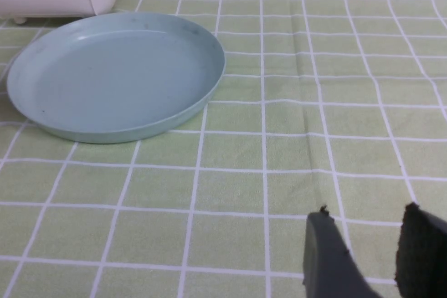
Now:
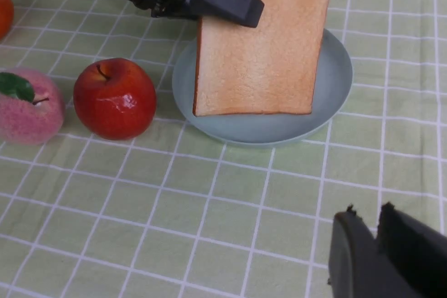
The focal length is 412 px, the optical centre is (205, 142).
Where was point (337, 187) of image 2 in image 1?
[215, 175]
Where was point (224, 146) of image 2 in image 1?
[75, 144]
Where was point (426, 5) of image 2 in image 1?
[295, 8]
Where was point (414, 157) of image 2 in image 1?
[299, 136]
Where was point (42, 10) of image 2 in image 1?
out of view
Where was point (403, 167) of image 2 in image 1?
[289, 147]
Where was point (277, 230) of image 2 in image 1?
[138, 234]
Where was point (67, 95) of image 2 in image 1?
out of view
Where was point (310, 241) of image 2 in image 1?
[183, 241]
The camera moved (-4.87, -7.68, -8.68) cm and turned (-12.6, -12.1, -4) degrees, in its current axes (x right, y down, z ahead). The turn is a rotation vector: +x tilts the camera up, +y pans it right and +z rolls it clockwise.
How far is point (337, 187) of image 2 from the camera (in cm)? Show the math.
In image 1: (215, 175)
Lens distortion: small
With the camera's turn undone = (215, 175) rotated by (12.6, 12.1, 4) degrees = (305, 87)
Disparity in y = 87 − 187 = -100 px
Pixels from centre = 87 − 142 = -55 px
Depth = (focal length × move down − pixels from centre × move ahead) ÷ disparity = (412 × (-7.68) − (-55) × (-8.68)) ÷ (-100) = (-3164.16 − 477.4) ÷ (-100) = -3641.56 ÷ (-100) = 36.4 cm
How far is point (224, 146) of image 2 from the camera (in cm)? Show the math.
In image 1: (75, 144)
Lens distortion: small
With the camera's turn undone = (75, 144) rotated by (12.6, 12.1, 4) degrees = (168, 48)
Disparity in y = 48 − 146 = -98 px
Pixels from centre = 48 − 142 = -94 px
Depth = (focal length × move down − pixels from centre × move ahead) ÷ disparity = (412 × (-7.68) − (-94) × (-8.68)) ÷ (-98) = (-3164.16 − 815.92) ÷ (-98) = -3980.08 ÷ (-98) = 40.6 cm
